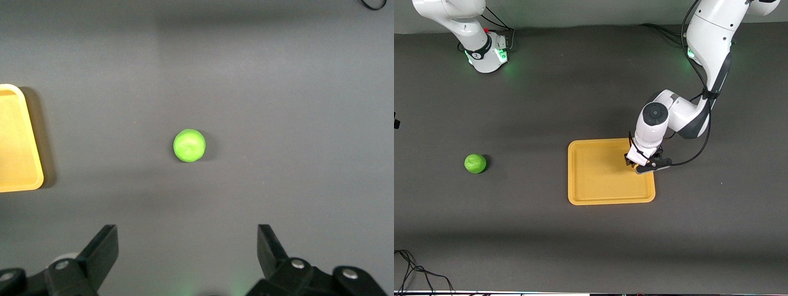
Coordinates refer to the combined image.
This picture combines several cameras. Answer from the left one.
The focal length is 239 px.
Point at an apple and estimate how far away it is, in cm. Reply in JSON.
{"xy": [189, 146], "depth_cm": 54.0}
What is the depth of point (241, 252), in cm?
67.8
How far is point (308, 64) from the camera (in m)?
0.57
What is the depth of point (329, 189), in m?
0.63
